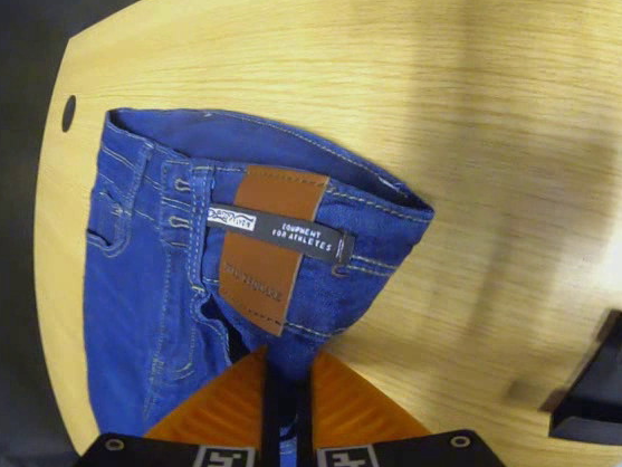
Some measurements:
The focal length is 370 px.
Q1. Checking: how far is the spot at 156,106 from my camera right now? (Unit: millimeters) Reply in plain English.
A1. Seen from the camera, the spot at 156,106 lies at a depth of 241mm.

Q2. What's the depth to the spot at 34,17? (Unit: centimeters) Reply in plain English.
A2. In this image, the depth of the spot at 34,17 is roughly 31.9cm.

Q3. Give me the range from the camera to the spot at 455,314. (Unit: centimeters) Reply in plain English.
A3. Relative to the camera, the spot at 455,314 sits at a depth of 13.1cm.

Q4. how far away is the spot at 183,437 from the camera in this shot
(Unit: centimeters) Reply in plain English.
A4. The distance between the lens and the spot at 183,437 is 7.5cm.

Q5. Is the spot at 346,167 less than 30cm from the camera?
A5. yes

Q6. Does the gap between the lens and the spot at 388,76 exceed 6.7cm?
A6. yes

